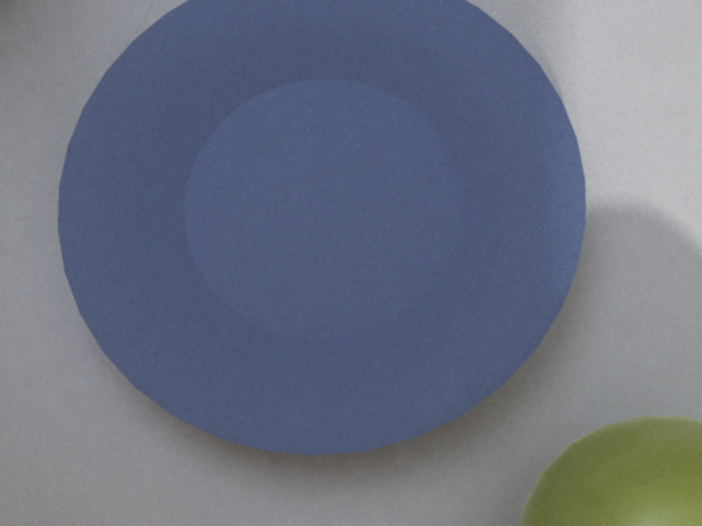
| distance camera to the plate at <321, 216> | 24.2 centimeters |
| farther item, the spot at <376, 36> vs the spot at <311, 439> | The spot at <376, 36> |
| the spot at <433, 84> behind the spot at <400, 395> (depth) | 3.6 centimeters |
